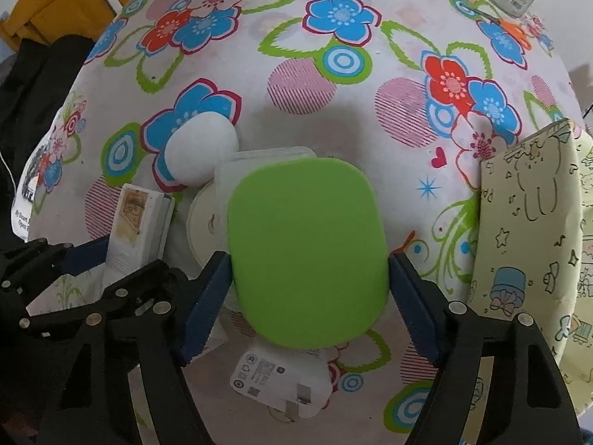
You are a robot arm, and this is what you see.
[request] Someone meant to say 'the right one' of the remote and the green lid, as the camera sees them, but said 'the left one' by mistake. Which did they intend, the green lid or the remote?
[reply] the green lid
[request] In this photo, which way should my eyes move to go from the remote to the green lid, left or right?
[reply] right
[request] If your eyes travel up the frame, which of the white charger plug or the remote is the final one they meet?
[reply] the remote
